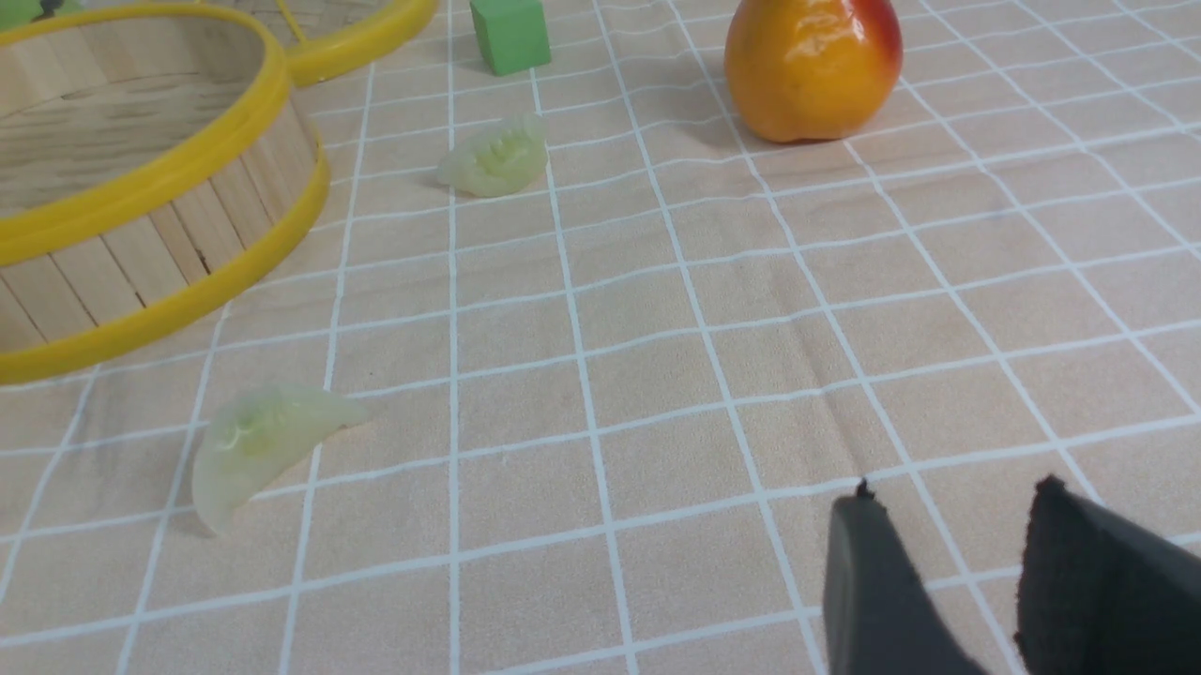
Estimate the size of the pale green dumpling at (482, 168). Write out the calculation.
True span: about 5.2 cm
Endpoints: (448, 185), (545, 139)
Apparent span = sqrt((545 - 448)^2 + (185 - 139)^2) = 107 px
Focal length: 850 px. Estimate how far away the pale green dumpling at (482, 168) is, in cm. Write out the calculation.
Distance = focal length * true span / apparent span = 850 * 5.2 / 107 = 41.3 cm
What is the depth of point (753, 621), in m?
0.237
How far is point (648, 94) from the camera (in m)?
0.467
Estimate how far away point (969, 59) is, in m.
0.456
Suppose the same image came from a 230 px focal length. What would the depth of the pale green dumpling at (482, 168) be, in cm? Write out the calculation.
Distance = focal length * true span / apparent span = 230 * 5.2 / 107 = 11.2 cm
